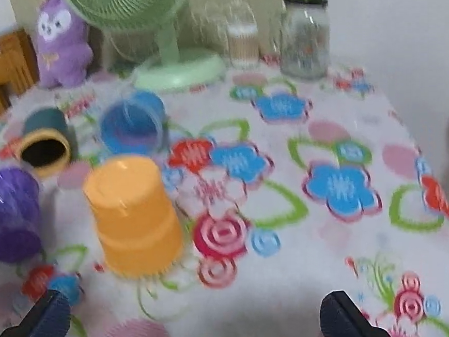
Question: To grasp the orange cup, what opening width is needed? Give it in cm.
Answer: 5.5 centimetres.

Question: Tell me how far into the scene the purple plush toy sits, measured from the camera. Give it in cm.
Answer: 53.2 centimetres.

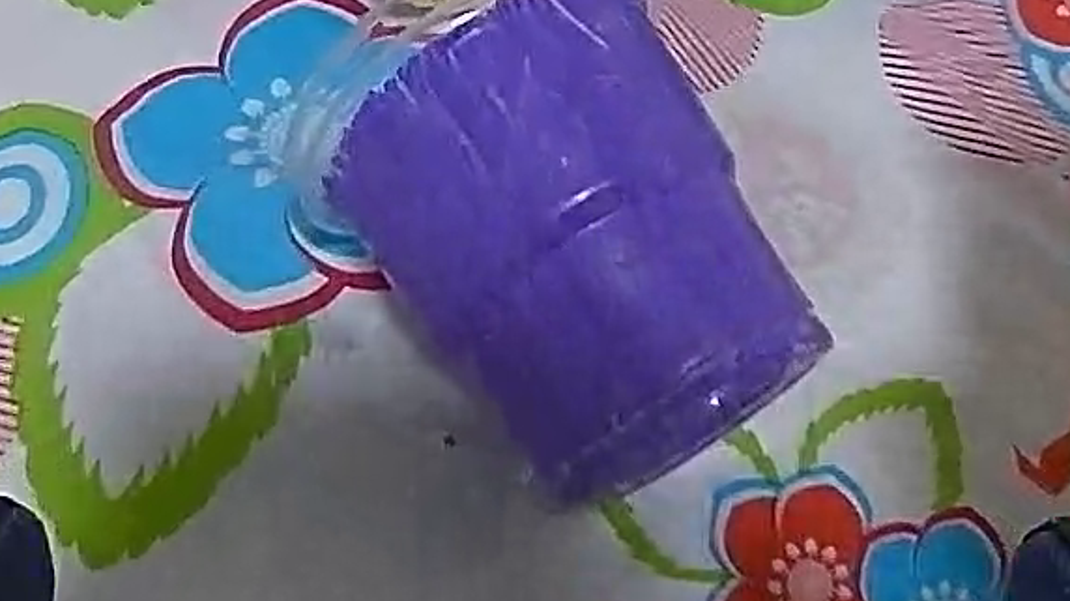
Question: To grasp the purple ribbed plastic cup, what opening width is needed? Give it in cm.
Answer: 5.8 centimetres.

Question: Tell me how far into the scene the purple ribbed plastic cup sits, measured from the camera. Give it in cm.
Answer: 17.4 centimetres.

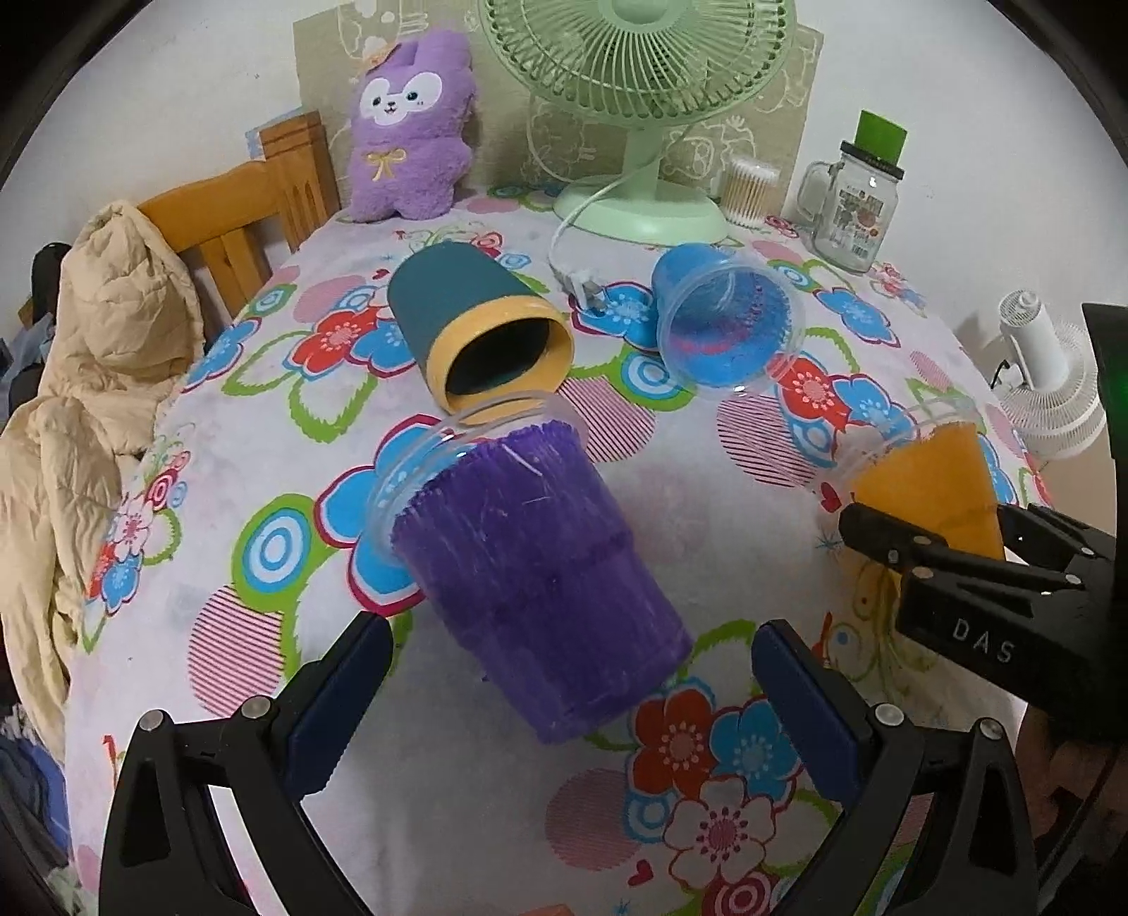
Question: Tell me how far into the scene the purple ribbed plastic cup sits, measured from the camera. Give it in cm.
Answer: 9.8 centimetres.

